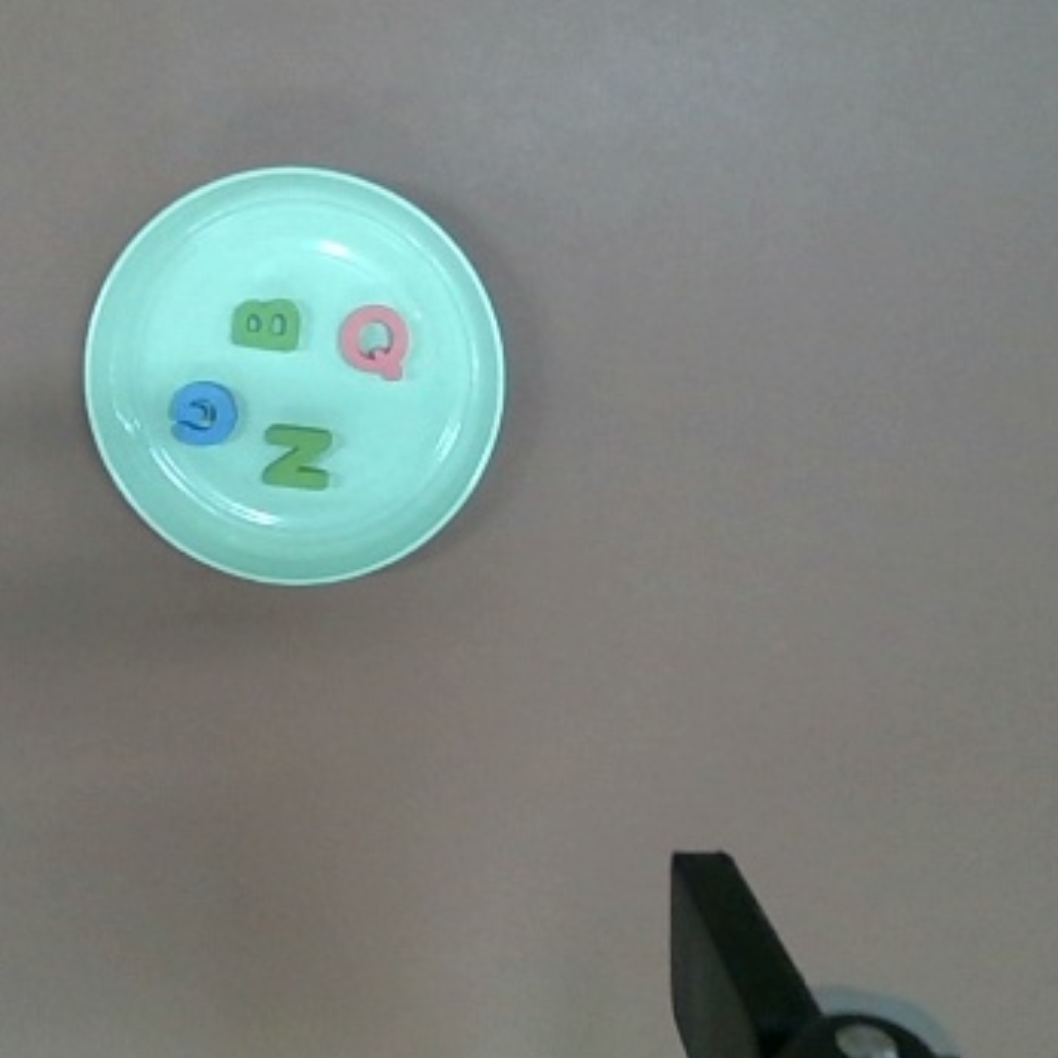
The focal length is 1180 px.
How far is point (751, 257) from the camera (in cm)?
56.6
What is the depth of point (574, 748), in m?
0.616
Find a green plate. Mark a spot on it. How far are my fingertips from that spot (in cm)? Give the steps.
Where the fingertips would meet: pixel (322, 876), depth ~ 16.4 cm
Green plate: pixel (294, 336), depth ~ 57.3 cm
Ahead = object depth - fingertip depth = 57.3 - 16.4 = 40.9 cm
Right of the fingertips ~ -4.0 cm
Down from the fingertips ~ -11.3 cm
Distance = sqrt(ahead**2 + right**2 + down**2) = sqrt(40.9**2 + (-4.0)**2 + (-11.3)**2) = 42.6 cm
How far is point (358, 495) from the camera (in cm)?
58.5
